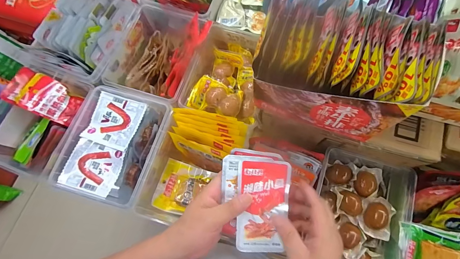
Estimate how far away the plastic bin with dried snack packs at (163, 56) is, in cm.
54.8
